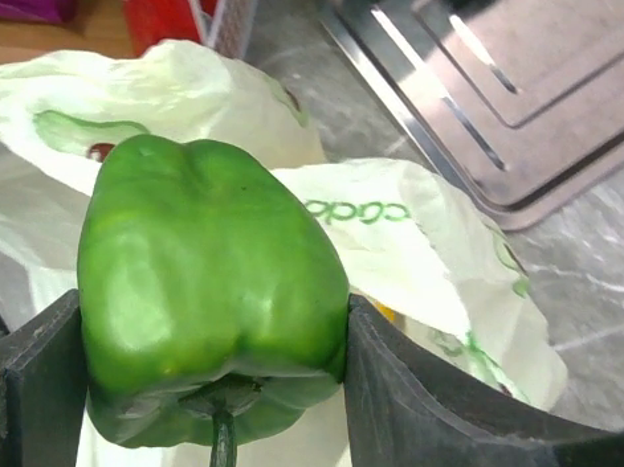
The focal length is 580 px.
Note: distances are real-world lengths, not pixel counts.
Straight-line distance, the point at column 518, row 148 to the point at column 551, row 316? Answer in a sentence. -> The Euclidean distance from the point at column 518, row 148 to the point at column 551, row 316 measures 12.9cm.
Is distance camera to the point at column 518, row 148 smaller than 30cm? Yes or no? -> No
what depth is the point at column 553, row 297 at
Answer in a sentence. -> The point at column 553, row 297 has a depth from the camera of 44.4cm.
